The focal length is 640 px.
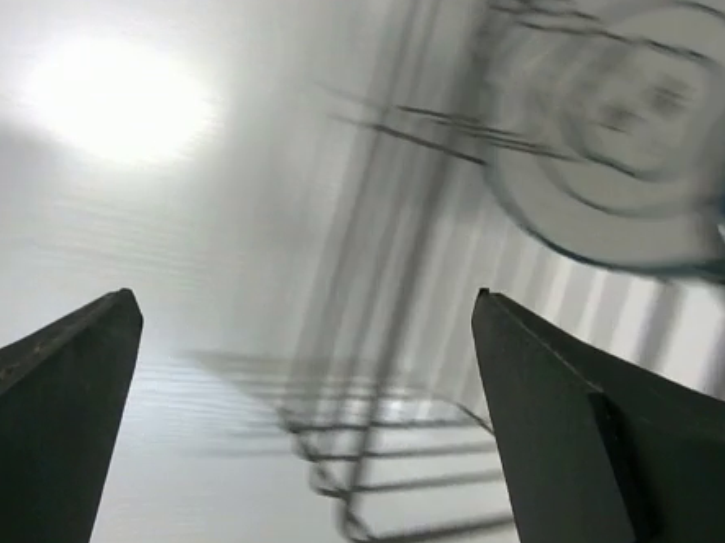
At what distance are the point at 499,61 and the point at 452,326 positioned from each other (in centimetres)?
19.2

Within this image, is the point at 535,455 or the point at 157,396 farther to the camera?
the point at 157,396

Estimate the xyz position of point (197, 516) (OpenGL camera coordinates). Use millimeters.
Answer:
(-101, -148, -396)

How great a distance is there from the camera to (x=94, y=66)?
0.932 ft

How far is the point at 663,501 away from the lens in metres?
0.070

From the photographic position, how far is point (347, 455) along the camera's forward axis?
1.495 ft

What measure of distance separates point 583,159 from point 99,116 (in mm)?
291

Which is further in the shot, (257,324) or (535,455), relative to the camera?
(257,324)

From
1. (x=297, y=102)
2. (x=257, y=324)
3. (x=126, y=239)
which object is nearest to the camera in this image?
(x=126, y=239)

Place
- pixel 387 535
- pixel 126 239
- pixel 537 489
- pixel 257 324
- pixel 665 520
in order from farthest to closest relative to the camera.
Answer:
pixel 387 535
pixel 257 324
pixel 126 239
pixel 537 489
pixel 665 520

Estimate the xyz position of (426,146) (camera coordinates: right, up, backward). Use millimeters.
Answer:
(41, 82, -416)

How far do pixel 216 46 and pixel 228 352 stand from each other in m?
0.171

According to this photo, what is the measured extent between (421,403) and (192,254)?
0.732 ft

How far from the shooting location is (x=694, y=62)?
1.246 feet

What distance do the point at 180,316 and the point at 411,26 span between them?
219 millimetres

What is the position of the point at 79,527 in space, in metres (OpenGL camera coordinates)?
(-0.052, -0.046, -0.117)

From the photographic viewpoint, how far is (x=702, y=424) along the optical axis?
0.074 metres

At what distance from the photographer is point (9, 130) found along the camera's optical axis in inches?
10.68

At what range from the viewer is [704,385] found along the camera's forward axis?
2.527ft

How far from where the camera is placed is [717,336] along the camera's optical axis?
757 millimetres

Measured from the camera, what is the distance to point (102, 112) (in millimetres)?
293

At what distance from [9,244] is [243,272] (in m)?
0.123
